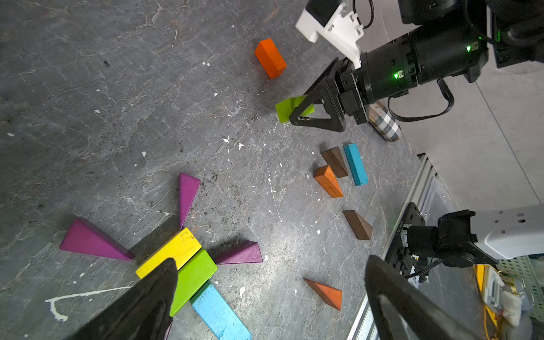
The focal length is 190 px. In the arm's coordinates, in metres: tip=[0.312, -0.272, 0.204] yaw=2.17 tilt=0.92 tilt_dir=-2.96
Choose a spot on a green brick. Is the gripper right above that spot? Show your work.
Green brick: at (197, 271)
Spot straight below the gripper: (205, 249)
Error right in the image ≈ -0.012 m
Error up in the image ≈ -0.020 m
Image right, in the arm's axes = (cos(yaw), sin(yaw)) = (cos(2.17), sin(2.17)) = (-0.564, 0.826)
Image up, in the arm's axes = (-sin(yaw), cos(yaw)) = (-0.826, -0.564)
Move = error right × image right + error up × image up = -0.012 × (-0.564, 0.826) + (-0.020) × (-0.826, -0.564) = (0.023, 0.001) m
Goal = tip + move = (0.312, -0.272) + (0.023, 0.001) = (0.335, -0.271) m
Length of the move = √(0.023² + 0.001²) = 0.023 m
Lined up (within 0.02 m)? 0.023 ≥ 0.02, so no
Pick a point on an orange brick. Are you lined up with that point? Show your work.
Orange brick: at (267, 53)
Spot straight below the gripper: (205, 249)
Error right in the image ≈ 0.069 m
Error up in the image ≈ 0.312 m
Image right, in the arm's axes = (cos(yaw), sin(yaw)) = (cos(2.17), sin(2.17)) = (-0.564, 0.826)
Image up, in the arm's axes = (-sin(yaw), cos(yaw)) = (-0.826, -0.564)
Move = error right × image right + error up × image up = 0.069 × (-0.564, 0.826) + 0.312 × (-0.826, -0.564) = (-0.297, -0.119) m
Goal = tip + move = (0.312, -0.272) + (-0.297, -0.119) = (0.015, -0.391) m
Length of the move = √((-0.297)² + (-0.119)²) = 0.320 m
Lined up (within 0.02 m)? 0.320 ≥ 0.02, so no
